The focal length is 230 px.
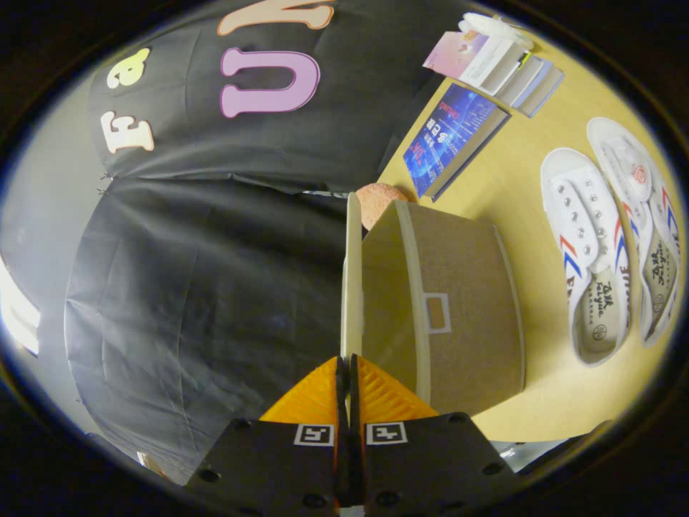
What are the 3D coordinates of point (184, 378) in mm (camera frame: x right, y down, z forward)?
(-495, 414, 505)

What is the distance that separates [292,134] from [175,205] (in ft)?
1.816

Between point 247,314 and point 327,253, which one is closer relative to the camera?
point 247,314

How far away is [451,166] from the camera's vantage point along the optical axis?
36.4cm

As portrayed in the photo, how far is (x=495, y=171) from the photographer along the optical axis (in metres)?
0.291

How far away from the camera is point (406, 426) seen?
61 mm

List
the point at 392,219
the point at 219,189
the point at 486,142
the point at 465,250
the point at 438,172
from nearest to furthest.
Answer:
1. the point at 465,250
2. the point at 392,219
3. the point at 486,142
4. the point at 438,172
5. the point at 219,189

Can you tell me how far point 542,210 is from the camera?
0.209 meters

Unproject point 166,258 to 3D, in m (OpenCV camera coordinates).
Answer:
(-0.628, -0.010, 0.658)

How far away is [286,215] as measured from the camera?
33.53 inches

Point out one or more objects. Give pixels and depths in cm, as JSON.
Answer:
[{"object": "brown cloth storage box", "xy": [464, 301], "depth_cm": 20.5}, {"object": "yellow wooden table", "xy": [515, 164], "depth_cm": 24.9}]

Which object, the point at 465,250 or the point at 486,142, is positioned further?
the point at 486,142

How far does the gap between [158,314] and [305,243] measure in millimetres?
596

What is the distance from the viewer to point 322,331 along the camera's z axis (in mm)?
703

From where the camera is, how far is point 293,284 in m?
0.745

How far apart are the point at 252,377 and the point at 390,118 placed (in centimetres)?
105.4

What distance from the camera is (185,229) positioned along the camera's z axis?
2.365 feet

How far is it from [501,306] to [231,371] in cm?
70.6
